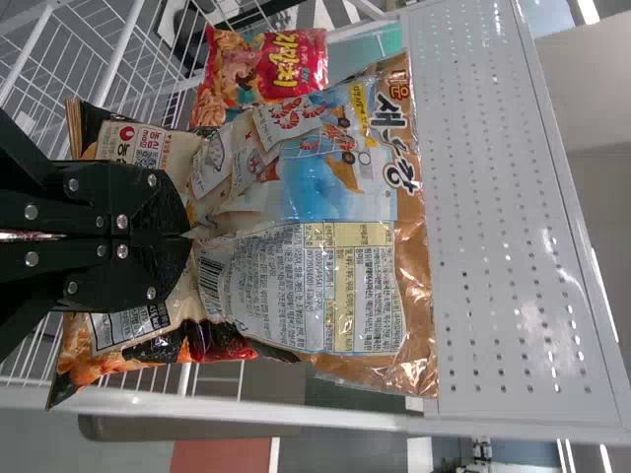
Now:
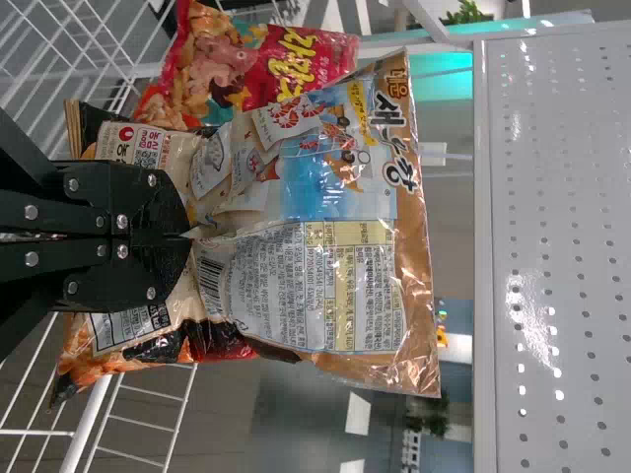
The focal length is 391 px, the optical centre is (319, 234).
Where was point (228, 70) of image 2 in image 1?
[245, 66]
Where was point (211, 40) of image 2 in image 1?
[231, 50]
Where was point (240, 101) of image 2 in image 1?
[255, 83]
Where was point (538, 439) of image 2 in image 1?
[446, 217]
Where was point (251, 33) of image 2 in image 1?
[255, 40]
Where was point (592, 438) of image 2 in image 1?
[472, 209]
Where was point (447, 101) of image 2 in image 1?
hidden
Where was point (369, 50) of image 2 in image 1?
[334, 36]
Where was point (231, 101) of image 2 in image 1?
[250, 85]
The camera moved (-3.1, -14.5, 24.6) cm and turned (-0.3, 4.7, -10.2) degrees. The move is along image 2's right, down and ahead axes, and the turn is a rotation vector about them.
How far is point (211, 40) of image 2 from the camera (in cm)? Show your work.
Match in image 1: (231, 50)
Lens distortion: small
Corrected for the turn = (231, 50) rotated by (0.3, -4.7, 10.2) degrees = (232, 28)
Disparity in x = 232 - 211 = 21 px
Pixels from centre = 232 - 319 = -87 px
Depth = (focal length * move right - pixels from centre * move ahead) / disparity = (391 * (-3.1) - (-87) * 24.6) / 21 = (-1212.1 - (-2140.2)) / 21 = 928.1 / 21 = 44.2 cm
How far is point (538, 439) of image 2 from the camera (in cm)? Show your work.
Match in image 1: (446, 217)
Lens distortion: small
Corrected for the turn = (446, 217) rotated by (0.3, -4.7, 10.2) degrees = (413, 235)
Disparity in y = 235 - 439 = -204 px
Pixels from centre = 235 - 234 = 1 px
Depth = (focal length * move down - pixels from centre * move ahead) / disparity = (391 * (-14.5) - 1 * 24.6) / (-204) = (-5669.5 - 24.6) / (-204) = -5694.1 / (-204) = 27.9 cm
